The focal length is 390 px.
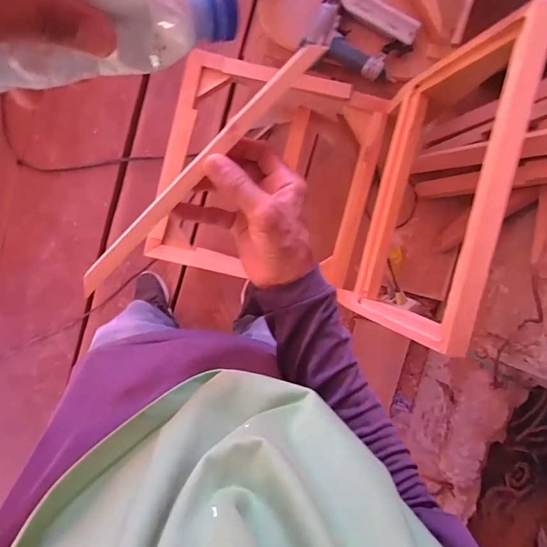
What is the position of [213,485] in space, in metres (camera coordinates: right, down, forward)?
(-0.031, 0.111, 0.203)

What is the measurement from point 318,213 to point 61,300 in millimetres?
919

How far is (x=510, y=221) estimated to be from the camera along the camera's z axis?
1010 mm

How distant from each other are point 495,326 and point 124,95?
1.312 m

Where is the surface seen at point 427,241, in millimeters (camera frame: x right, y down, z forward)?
(513, -108, 1298)

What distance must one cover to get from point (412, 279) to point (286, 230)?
115.1 centimetres

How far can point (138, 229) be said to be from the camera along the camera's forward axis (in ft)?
1.067

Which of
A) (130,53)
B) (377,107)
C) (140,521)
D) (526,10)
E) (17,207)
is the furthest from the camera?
(17,207)

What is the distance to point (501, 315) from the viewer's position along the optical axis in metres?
1.021

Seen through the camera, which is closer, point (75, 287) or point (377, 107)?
point (377, 107)

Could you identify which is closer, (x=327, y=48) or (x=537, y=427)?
(x=327, y=48)

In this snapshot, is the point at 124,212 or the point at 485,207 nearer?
the point at 485,207

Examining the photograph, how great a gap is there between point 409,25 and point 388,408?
3.713 ft

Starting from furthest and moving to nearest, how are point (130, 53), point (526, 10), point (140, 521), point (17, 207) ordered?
point (17, 207)
point (526, 10)
point (130, 53)
point (140, 521)

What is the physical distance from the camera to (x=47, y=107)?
4.010 feet

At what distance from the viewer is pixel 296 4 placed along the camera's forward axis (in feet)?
2.918

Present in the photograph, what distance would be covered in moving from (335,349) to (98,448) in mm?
198

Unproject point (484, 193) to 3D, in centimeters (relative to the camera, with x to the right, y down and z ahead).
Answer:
(28.3, -10.8, 52.3)

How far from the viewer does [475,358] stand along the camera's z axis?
43.92 inches

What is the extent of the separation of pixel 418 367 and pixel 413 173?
0.658 meters

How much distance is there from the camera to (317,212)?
4.324 feet

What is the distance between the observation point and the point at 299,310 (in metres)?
0.335

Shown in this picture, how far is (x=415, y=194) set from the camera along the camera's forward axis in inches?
49.31
